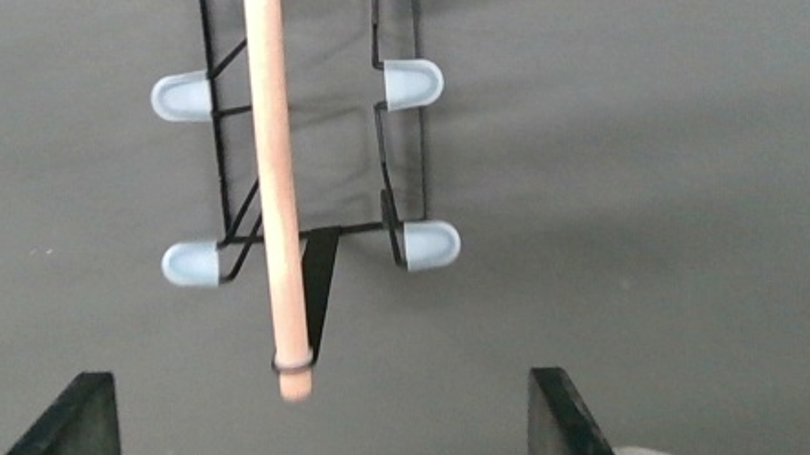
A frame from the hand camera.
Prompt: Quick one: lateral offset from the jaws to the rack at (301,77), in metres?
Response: 0.033 metres left to line up with the rack at (301,77).

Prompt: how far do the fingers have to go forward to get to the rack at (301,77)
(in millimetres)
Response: 289 millimetres in the pointing direction.

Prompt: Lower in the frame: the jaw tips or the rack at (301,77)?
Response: The jaw tips are lower in the frame.

